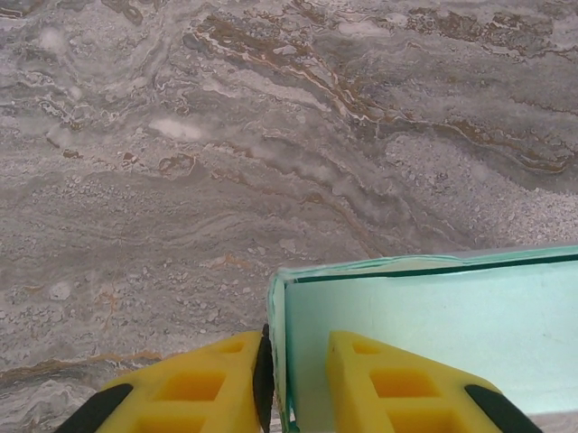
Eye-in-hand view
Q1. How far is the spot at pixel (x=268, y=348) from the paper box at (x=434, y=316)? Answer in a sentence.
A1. The vector from the spot at pixel (x=268, y=348) to the paper box at (x=434, y=316) has a length of 46 millimetres.

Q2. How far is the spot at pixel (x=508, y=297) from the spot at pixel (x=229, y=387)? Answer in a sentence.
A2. The vector from the spot at pixel (x=508, y=297) to the spot at pixel (x=229, y=387) has a length of 82 millimetres.

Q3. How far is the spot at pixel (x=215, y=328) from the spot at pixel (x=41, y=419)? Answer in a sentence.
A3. The vector from the spot at pixel (x=215, y=328) to the spot at pixel (x=41, y=419) has a length of 91 millimetres.

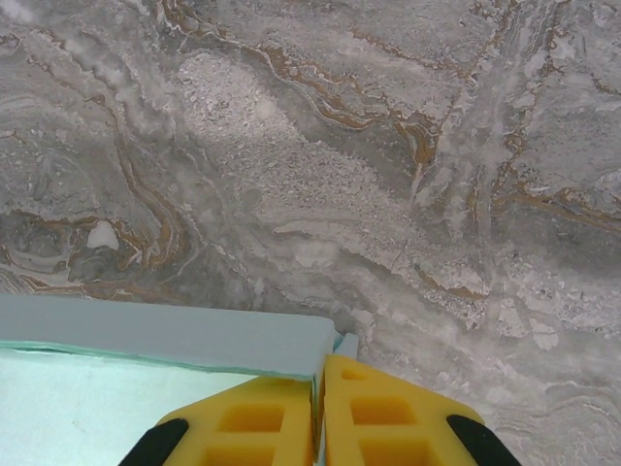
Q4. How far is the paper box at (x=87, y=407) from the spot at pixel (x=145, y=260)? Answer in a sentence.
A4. The vector from the paper box at (x=87, y=407) to the spot at pixel (x=145, y=260) has a length of 130 millimetres.

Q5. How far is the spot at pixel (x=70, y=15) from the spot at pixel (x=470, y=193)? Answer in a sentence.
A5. The vector from the spot at pixel (x=70, y=15) to the spot at pixel (x=470, y=193) has a length of 287 millimetres.

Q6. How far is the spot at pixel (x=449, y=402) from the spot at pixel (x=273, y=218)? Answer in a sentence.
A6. The vector from the spot at pixel (x=449, y=402) to the spot at pixel (x=273, y=218) has a length of 163 millimetres.

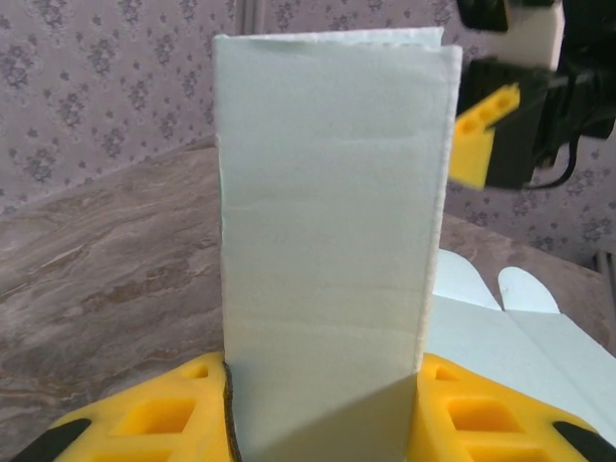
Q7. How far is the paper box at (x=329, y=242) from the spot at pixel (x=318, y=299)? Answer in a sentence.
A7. The vector from the paper box at (x=329, y=242) to the spot at pixel (x=318, y=299) has a length of 11 millimetres.

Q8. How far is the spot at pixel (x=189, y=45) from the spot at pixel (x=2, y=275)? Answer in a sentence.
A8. The vector from the spot at pixel (x=189, y=45) to the spot at pixel (x=2, y=275) has a length of 476 millimetres.

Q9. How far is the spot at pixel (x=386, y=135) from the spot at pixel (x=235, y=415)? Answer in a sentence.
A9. The vector from the spot at pixel (x=386, y=135) to the spot at pixel (x=235, y=415) has a length of 61 millimetres.

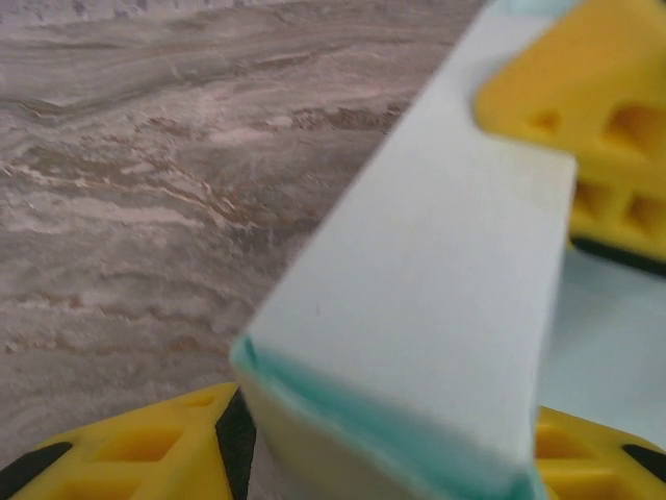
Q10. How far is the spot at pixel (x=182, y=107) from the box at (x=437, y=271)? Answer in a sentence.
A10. The vector from the spot at pixel (x=182, y=107) to the box at (x=437, y=271) has a length of 253 millimetres.

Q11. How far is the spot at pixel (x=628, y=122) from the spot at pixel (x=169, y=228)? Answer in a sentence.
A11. The vector from the spot at pixel (x=628, y=122) to the spot at pixel (x=169, y=228) has a length of 184 millimetres.

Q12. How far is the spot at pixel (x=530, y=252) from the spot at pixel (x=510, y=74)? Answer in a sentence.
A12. The vector from the spot at pixel (x=530, y=252) to the spot at pixel (x=510, y=74) has a length of 47 millimetres.

